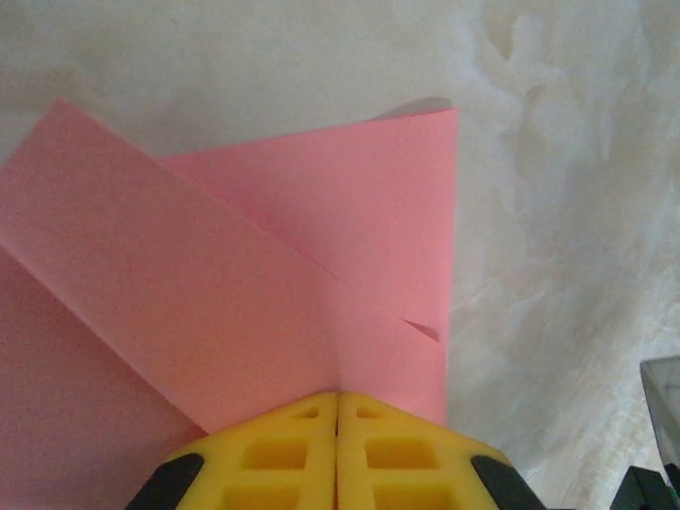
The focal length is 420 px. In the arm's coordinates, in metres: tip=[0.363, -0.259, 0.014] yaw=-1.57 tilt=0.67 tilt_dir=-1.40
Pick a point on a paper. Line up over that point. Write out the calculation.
Paper: at (237, 326)
Where the gripper would land: (333, 408)
Offset right in the picture ≈ -0.022 m
Offset up in the picture ≈ 0.029 m
Picture right, in the arm's axes = (cos(yaw), sin(yaw)) = (cos(-1.57), sin(-1.57)) = (0.001, -1.000)
Picture up, in the arm's axes = (-sin(yaw), cos(yaw)) = (1.000, 0.001)
Move = offset right · picture right + offset up · picture up = -0.022 · (0.001, -1.000) + 0.029 · (1.000, 0.001) = (0.029, 0.022) m
Target = tip + move = (0.363, -0.259) + (0.029, 0.022) = (0.392, -0.237) m
Length of the move = √(0.029² + 0.022²) = 0.036 m
Already lined up (within 0.02 m)? 0.036 ≥ 0.02, so no
